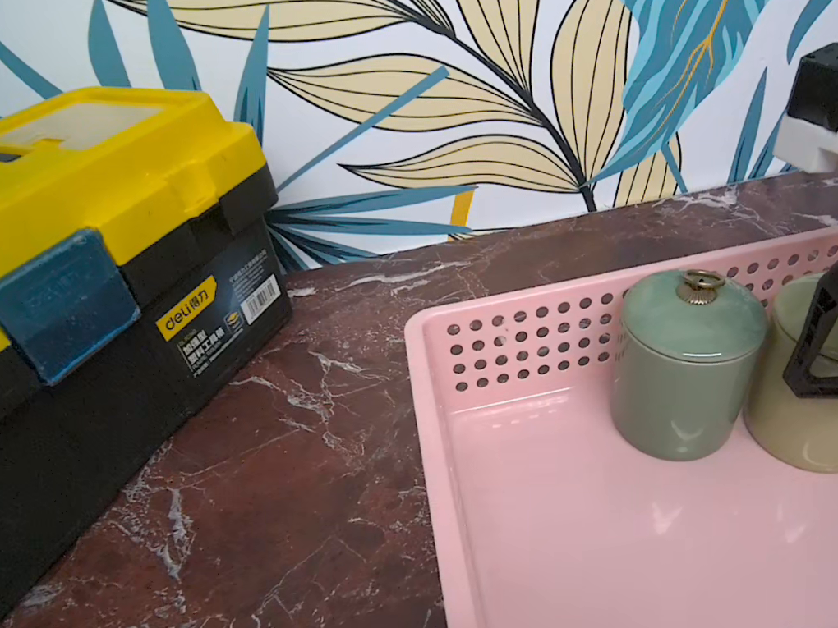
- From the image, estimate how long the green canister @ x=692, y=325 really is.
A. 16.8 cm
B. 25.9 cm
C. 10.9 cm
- C
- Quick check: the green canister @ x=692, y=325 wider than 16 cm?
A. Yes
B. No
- B
